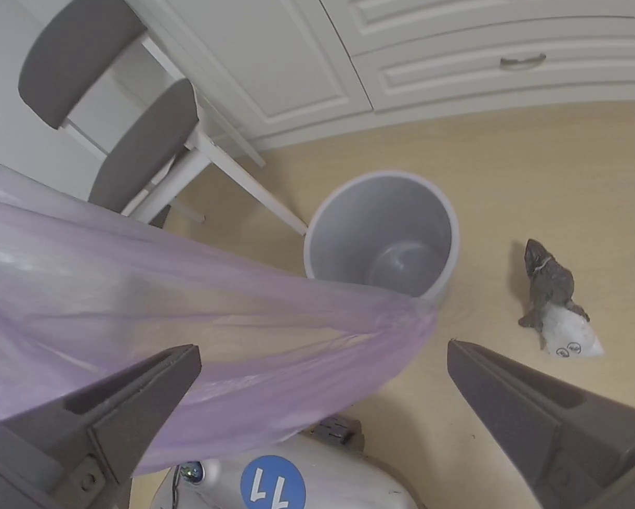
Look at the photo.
Please tell me whether the spot at (415, 270) or the spot at (387, 132) is farther from the camera.
Answer:
The spot at (387, 132)
What's the camera's distance to the spot at (345, 87)? Report lengths in millimetres.
Answer:
622 millimeters
How far is the spot at (127, 145) from where the picture was taken? Report lengths in millimetres.
Answer:
539 millimeters
Let me know the depth of the spot at (544, 201). Report lengths in millimetres.
Answer:
465 millimeters
Pick the nearer of the spot at (552, 164) and the spot at (353, 118).
Answer:
The spot at (552, 164)
dist the spot at (415, 270) to the spot at (345, 87)? Report lengths in millimetres.
Answer:
497 millimeters
